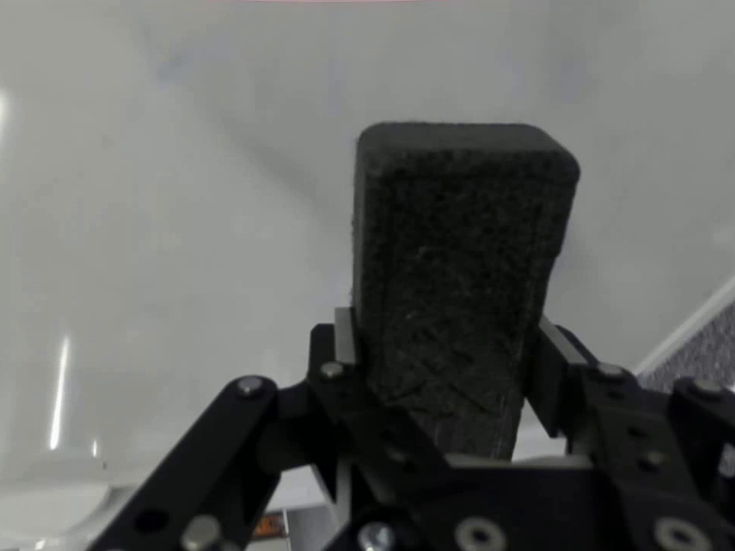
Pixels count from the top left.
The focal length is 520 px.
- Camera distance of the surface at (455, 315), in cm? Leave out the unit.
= 14.6
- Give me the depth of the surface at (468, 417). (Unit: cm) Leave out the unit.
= 16.1
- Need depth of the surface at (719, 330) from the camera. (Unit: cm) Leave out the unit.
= 144.9
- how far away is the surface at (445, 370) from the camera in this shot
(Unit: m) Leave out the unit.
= 0.152
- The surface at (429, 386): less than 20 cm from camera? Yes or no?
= Yes
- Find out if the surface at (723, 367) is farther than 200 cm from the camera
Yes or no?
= No
